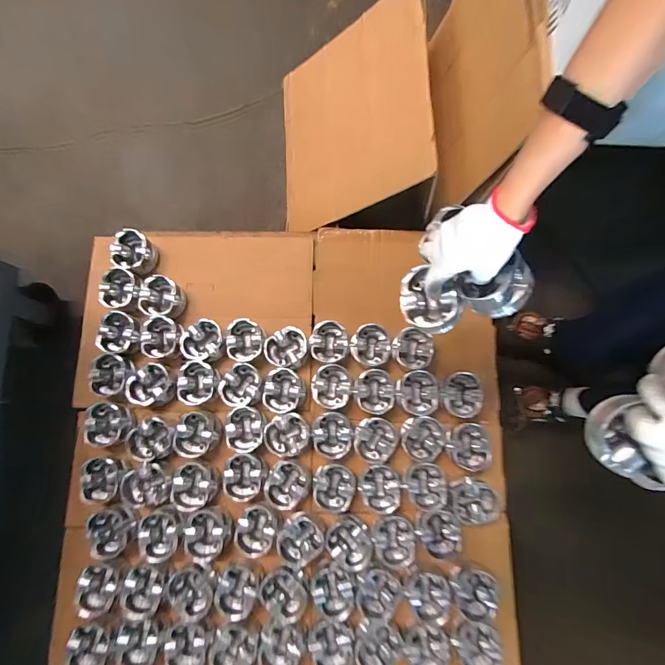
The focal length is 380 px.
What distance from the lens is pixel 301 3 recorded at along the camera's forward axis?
4.958 feet

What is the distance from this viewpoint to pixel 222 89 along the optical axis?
1.876m

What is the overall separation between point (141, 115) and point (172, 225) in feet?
4.051

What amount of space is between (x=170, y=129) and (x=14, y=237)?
1.543ft

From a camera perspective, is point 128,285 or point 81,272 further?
point 81,272

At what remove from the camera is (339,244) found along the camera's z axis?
844mm

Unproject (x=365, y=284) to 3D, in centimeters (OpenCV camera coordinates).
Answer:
(7.3, -10.6, 84.1)

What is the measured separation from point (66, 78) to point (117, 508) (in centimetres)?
180.8

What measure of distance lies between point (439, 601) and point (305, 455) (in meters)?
0.354

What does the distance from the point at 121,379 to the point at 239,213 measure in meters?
0.522

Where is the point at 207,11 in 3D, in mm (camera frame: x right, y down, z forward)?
(-512, -1313, 1567)

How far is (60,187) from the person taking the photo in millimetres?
977

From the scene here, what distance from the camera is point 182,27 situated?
163.1 cm

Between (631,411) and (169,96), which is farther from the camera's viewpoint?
(169,96)

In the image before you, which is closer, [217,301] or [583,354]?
[583,354]

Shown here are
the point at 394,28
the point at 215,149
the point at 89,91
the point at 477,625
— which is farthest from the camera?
the point at 89,91

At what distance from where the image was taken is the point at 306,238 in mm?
846

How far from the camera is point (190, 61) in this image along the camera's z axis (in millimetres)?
1765

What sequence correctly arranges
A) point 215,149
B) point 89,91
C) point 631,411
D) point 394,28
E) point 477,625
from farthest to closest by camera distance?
1. point 89,91
2. point 215,149
3. point 394,28
4. point 477,625
5. point 631,411

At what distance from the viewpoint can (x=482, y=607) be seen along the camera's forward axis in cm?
68.5

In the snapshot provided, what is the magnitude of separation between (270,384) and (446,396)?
346mm

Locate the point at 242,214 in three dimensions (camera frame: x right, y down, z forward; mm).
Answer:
(-244, -321, 1037)

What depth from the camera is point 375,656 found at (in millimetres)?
688
